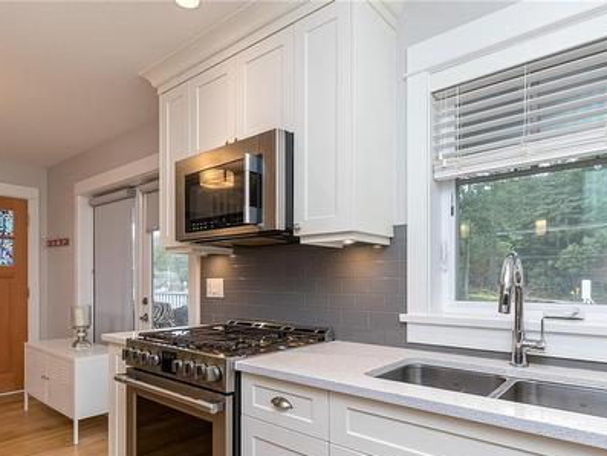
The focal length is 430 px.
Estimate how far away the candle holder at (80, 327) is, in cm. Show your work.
Edge pixels: (81, 304), (81, 349)
Real size ≈ 37.0 cm
Size in the image = 349 - 304 = 45 px
Depth = focal length * real size / size in the image = 430 * 37.0 / 45 = 353.6 cm
